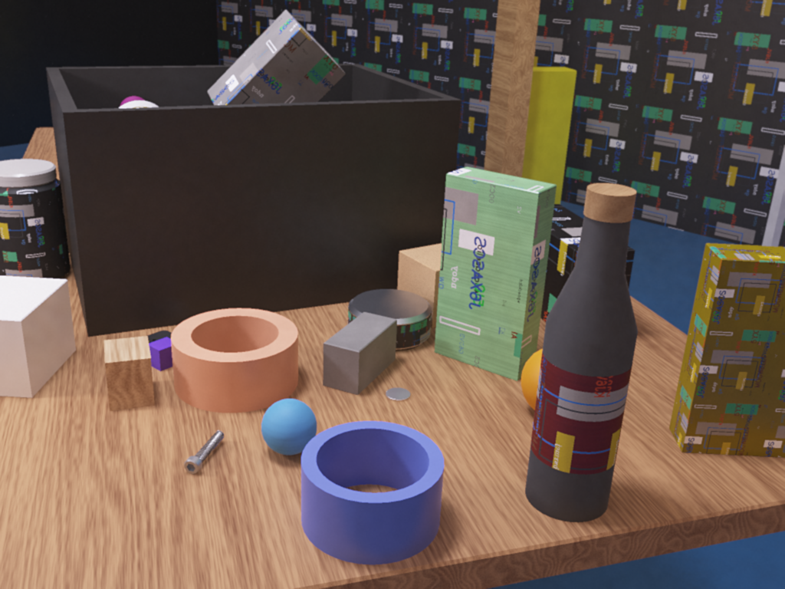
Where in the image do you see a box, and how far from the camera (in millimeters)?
[493,269], 737 millimeters

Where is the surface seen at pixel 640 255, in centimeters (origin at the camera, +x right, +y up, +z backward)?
(89.8, 14.0, -295.4)

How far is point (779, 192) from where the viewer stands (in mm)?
2959

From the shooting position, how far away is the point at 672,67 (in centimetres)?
311.5

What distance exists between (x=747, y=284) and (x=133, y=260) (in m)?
0.55

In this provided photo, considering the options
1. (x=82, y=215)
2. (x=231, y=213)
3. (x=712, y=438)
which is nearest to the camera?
(x=712, y=438)

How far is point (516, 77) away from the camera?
2661 millimetres

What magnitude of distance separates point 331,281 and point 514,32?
194.9cm

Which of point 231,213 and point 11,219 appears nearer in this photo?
point 231,213

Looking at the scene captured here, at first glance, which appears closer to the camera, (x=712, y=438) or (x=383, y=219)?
(x=712, y=438)

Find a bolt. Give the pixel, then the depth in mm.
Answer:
[202,453], 613 mm

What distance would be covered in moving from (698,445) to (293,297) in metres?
0.44

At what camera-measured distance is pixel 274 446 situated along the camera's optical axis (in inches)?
24.22

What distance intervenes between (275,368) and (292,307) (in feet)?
0.67

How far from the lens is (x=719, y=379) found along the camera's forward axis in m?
0.63

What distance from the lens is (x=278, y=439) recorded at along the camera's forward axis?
2.001 ft

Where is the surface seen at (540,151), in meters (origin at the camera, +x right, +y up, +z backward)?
(0.537, 0.518, -2.956)

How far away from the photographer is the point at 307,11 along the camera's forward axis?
169.95 inches

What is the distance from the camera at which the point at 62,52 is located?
4186mm
